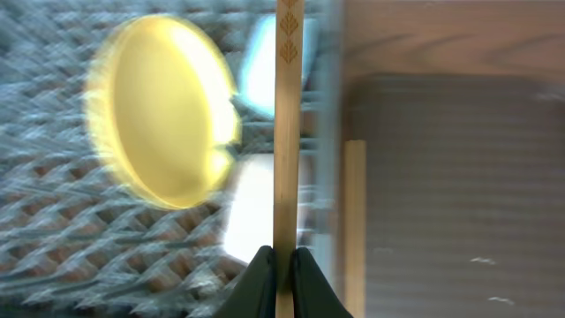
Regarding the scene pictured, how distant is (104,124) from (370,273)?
1.023 feet

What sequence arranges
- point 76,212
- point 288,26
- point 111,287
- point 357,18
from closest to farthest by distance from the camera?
point 288,26, point 111,287, point 76,212, point 357,18

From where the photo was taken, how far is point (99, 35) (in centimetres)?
42.7

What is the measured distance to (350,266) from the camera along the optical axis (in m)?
0.342

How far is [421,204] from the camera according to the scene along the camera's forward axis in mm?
355

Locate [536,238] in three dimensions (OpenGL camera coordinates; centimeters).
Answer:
(29.7, -9.4, -33.5)

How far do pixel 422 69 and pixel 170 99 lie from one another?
33.7cm

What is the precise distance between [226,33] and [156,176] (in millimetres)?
267

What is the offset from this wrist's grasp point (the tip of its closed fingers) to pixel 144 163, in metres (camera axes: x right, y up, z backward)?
(-0.120, 0.030, -0.151)

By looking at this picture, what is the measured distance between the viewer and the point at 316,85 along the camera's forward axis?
317 mm

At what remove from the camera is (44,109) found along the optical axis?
40.7 cm

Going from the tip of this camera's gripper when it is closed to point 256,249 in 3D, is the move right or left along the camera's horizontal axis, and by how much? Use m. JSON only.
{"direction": "left", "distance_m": 0.023}

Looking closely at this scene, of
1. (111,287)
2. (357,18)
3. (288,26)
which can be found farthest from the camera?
(357,18)

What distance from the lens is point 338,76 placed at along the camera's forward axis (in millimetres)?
409

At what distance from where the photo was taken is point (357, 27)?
0.428m

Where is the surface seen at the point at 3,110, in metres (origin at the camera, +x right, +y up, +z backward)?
(-0.405, 0.070, -0.410)

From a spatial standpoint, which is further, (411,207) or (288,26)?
(411,207)

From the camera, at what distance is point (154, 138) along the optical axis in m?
0.267

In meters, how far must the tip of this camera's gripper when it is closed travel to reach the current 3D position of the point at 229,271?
0.275

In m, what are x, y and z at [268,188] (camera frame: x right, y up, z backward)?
(-0.014, -0.025, -0.247)

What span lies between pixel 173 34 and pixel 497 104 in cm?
41.0

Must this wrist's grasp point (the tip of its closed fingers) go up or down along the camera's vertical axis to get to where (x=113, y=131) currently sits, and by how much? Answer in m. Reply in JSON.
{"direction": "up", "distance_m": 0.055}

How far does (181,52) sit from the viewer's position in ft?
0.969

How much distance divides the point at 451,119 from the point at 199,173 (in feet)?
1.084

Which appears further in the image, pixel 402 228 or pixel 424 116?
pixel 424 116

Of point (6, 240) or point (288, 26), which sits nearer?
point (288, 26)

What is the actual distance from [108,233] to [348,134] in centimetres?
33.4
